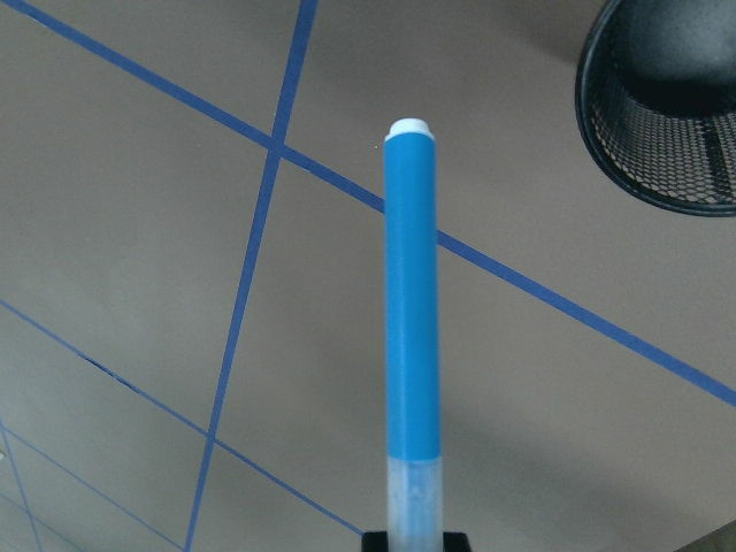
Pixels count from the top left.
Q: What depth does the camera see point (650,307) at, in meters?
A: About 0.318 meters
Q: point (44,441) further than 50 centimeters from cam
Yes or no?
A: Yes
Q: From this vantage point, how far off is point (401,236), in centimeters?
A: About 14.4 centimeters
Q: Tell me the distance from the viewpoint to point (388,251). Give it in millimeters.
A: About 148 millimeters
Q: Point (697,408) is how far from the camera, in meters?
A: About 0.342 meters
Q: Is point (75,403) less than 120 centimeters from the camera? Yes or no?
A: Yes
